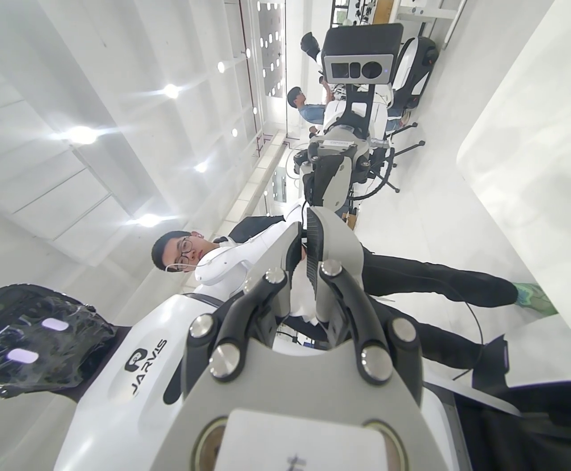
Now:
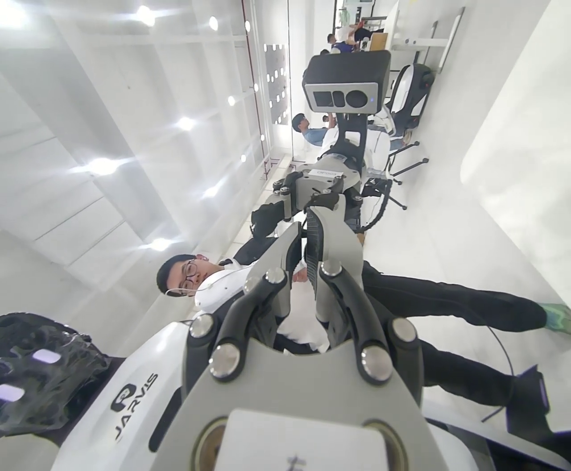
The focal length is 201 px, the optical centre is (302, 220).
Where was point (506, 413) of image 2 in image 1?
[472, 373]
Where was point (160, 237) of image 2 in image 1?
[149, 212]
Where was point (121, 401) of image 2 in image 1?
[134, 363]
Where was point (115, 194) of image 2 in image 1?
[98, 166]
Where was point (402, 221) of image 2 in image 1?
[394, 202]
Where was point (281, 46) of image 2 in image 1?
[276, 5]
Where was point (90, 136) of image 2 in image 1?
[67, 101]
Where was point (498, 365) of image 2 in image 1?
[470, 335]
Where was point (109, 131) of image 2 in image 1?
[87, 96]
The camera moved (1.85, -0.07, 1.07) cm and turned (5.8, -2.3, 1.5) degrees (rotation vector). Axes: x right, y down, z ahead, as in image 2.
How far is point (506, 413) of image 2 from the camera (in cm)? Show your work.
Same point in image 1: (472, 373)
Lens distortion: small
With the camera's turn undone = (472, 373) rotated by (-5.8, 2.3, -1.5) degrees = (508, 410)
Parallax in y = 410 - 413 = -3 px, too small to triangulate
Depth by eye ≈ 59.4 cm
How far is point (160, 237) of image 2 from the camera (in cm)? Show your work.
Same point in image 1: (149, 212)
Lens distortion: small
With the camera's turn undone = (149, 212) rotated by (-5.8, 2.3, -1.5) degrees = (161, 236)
Parallax in x = 161 - 160 = 1 px, too small to triangulate
Depth by eye ≈ 372.7 cm
